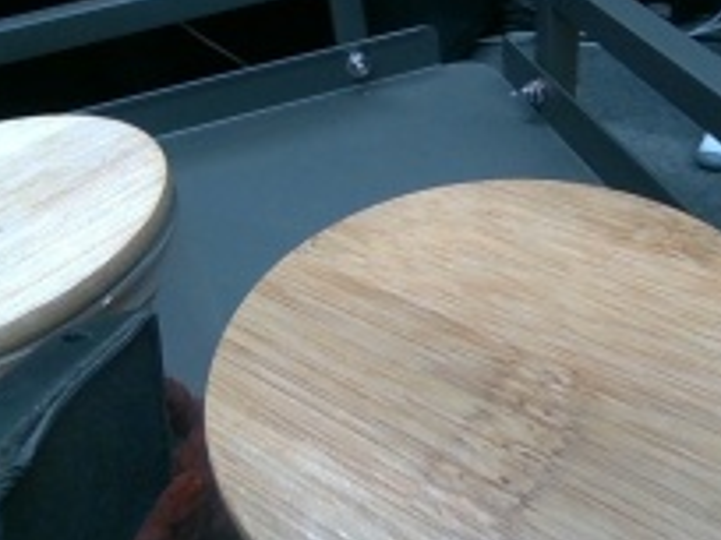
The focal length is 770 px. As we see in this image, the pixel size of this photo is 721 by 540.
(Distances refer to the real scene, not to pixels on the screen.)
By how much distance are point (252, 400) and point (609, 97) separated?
1.769 m

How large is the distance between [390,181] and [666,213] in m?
0.178

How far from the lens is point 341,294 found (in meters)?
0.095

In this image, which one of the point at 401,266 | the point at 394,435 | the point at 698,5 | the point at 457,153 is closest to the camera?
the point at 394,435

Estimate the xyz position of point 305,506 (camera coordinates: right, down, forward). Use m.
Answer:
(-0.005, 0.022, 0.073)

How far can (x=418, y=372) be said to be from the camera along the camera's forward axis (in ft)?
0.273

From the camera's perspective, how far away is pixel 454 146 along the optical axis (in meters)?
0.283

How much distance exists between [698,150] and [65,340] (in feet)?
5.331

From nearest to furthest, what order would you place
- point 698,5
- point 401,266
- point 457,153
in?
point 401,266 < point 457,153 < point 698,5

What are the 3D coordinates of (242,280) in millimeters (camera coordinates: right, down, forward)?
(-36, 3, 244)

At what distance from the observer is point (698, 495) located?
2.62 inches

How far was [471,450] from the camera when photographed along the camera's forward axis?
74 millimetres

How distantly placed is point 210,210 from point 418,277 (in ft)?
0.635

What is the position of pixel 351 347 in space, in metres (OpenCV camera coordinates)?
(-0.001, 0.009, 0.088)

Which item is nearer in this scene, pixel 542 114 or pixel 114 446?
pixel 114 446

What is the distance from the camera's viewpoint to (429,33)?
0.323 metres

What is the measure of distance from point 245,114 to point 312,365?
25.3 centimetres

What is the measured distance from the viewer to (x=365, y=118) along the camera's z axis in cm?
30.7

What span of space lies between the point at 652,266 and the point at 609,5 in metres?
0.166

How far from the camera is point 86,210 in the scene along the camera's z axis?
12.3 centimetres

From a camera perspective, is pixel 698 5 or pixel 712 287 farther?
pixel 698 5

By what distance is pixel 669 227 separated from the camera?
0.096 meters

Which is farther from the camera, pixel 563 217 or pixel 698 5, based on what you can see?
pixel 698 5
